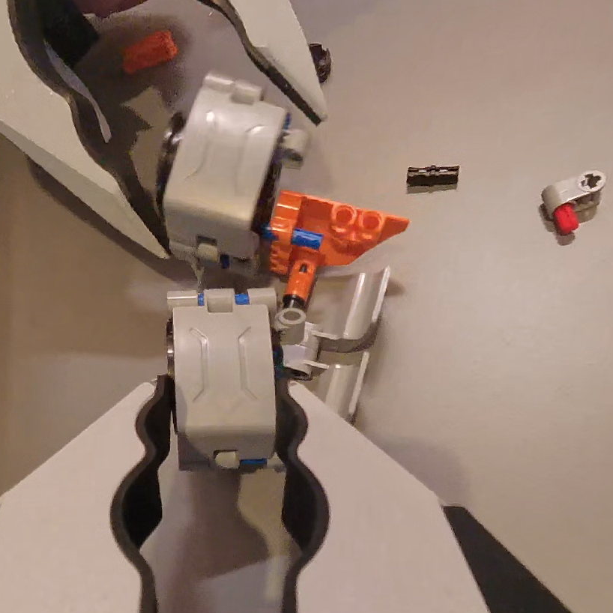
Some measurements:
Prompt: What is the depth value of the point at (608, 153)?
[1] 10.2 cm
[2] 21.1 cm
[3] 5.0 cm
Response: 2

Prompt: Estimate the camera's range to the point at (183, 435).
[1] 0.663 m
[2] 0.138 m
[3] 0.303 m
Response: 2

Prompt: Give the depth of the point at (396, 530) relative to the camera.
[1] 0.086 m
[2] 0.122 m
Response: 1

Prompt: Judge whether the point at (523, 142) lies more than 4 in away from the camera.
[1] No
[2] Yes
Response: 2

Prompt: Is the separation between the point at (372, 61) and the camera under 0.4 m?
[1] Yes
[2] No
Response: 1

